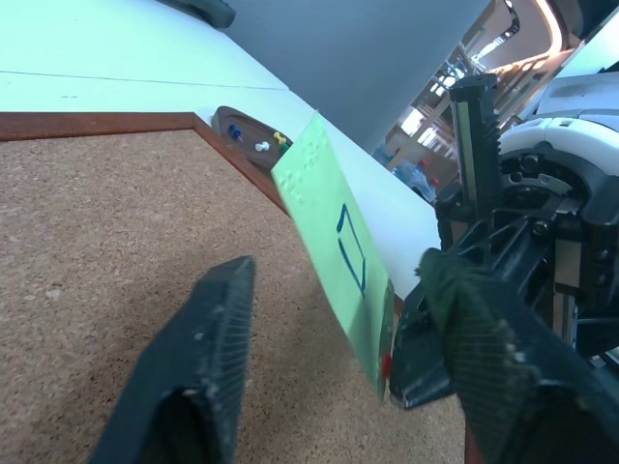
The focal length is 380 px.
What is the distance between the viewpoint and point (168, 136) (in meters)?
0.25

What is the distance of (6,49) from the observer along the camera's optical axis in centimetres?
23.7

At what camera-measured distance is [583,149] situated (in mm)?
137

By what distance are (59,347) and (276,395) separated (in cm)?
7.9

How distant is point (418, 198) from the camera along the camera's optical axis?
603mm

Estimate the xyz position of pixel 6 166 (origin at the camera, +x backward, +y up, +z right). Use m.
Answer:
(-0.154, 0.028, -0.125)

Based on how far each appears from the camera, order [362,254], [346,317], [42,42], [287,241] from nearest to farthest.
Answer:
1. [346,317]
2. [362,254]
3. [287,241]
4. [42,42]

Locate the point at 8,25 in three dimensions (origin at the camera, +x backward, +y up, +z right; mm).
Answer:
(-260, 145, -209)

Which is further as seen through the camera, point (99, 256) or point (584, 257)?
point (99, 256)

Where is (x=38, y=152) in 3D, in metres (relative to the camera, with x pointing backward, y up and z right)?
(-0.171, 0.037, -0.124)

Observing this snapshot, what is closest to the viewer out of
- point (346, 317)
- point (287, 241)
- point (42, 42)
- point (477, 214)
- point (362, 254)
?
point (346, 317)

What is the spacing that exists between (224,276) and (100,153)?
149mm

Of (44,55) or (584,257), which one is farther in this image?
(44,55)

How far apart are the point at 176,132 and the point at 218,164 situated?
1.43 inches

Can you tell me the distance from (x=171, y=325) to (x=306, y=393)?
105 millimetres

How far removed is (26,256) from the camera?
13.1 cm

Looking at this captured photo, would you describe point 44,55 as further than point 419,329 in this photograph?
Yes

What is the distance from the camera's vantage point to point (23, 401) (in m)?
0.10

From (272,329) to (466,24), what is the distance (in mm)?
810

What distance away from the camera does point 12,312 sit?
0.12 meters

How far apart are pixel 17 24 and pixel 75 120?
0.456ft

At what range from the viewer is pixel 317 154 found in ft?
0.33

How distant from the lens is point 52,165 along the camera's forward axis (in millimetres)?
170
